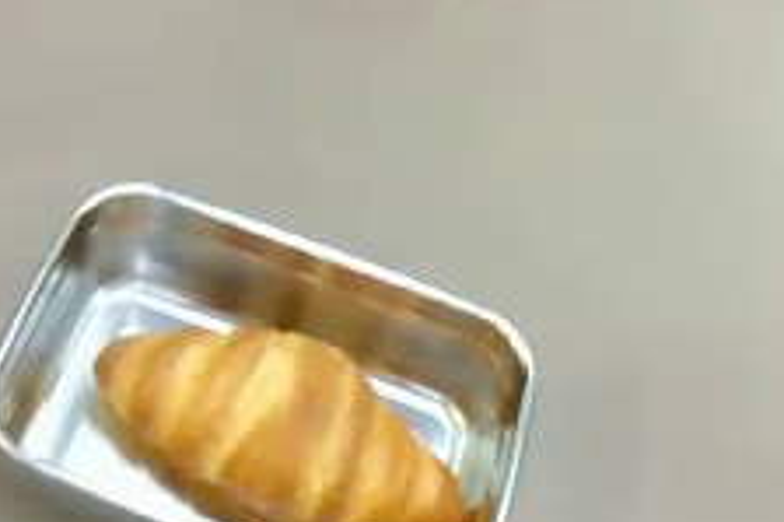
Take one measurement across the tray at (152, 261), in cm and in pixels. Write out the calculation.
Actual size ~ 19.3 cm
Edge pixels: (20, 309), (510, 498)
Apparent size = sqrt((510 - 20)**2 + (498 - 309)**2) = 525 px
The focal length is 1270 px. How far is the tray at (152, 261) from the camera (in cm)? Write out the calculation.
Distance from the camera = focal length * actual size / apparent size = 1270 * 19.3 / 525 = 46.7 cm
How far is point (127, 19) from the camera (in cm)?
60.9
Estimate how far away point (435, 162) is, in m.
0.588
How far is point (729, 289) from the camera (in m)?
0.573
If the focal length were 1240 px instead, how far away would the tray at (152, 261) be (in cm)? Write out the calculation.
Distance from the camera = focal length * actual size / apparent size = 1240 * 19.3 / 525 = 45.6 cm
